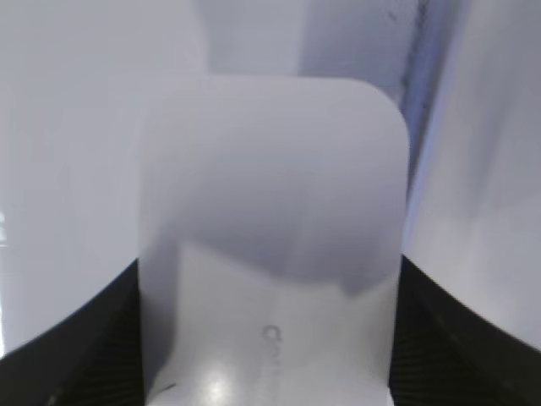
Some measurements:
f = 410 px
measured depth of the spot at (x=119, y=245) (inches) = 7.5
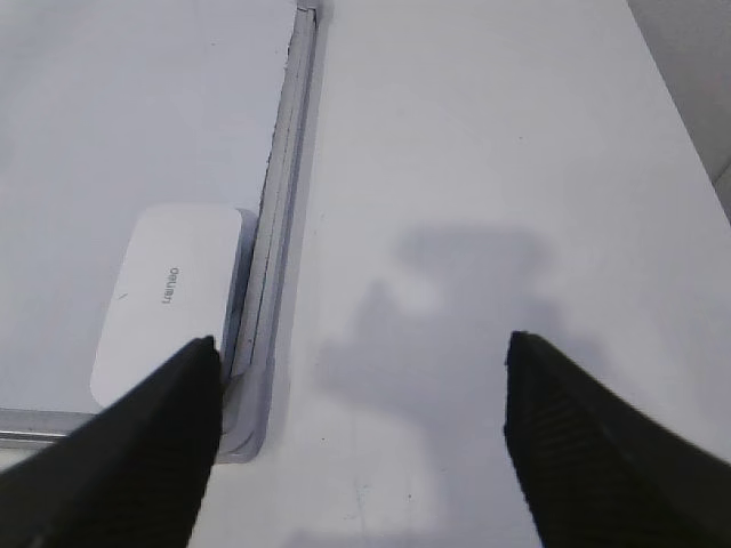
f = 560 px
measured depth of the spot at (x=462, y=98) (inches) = 19.4
